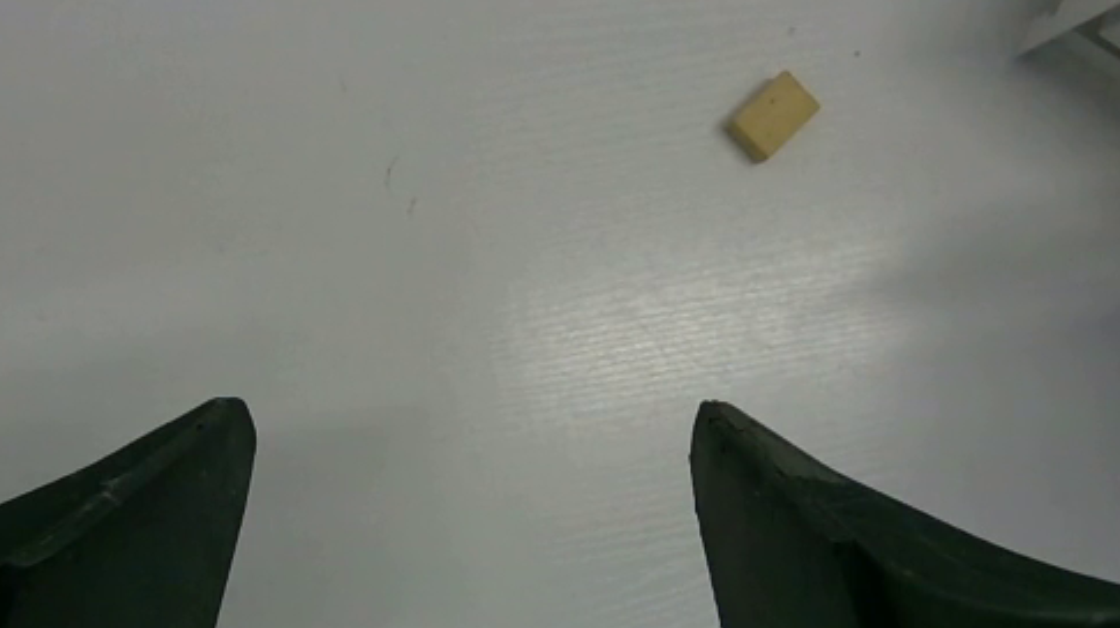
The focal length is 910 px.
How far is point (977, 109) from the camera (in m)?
0.388
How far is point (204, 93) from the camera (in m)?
0.355
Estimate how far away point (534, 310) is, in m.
0.362
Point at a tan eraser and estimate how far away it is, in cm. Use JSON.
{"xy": [781, 109], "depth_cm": 36.6}
